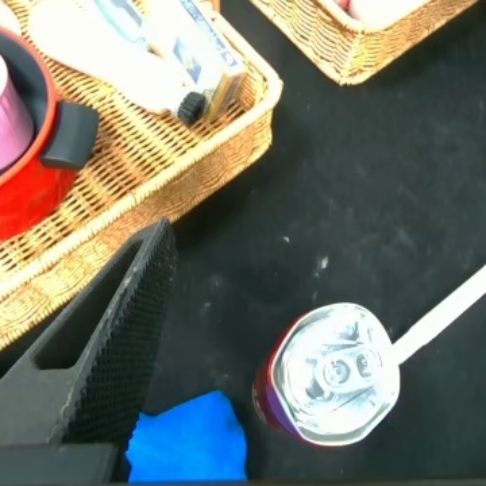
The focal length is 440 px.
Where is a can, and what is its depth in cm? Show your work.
Pixel: (326, 389)
Edges: (294, 434), (375, 315)
Size in pixels = √((375 - 294)² + (434 - 315)²) = 144 px
Actual size ≈ 5.8 cm
Depth = focal length × actual size / size in pixels = 440 × 5.8 / 144 = 17.7 cm
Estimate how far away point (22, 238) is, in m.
0.31
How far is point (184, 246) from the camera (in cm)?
33.4
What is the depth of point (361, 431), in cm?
16.7
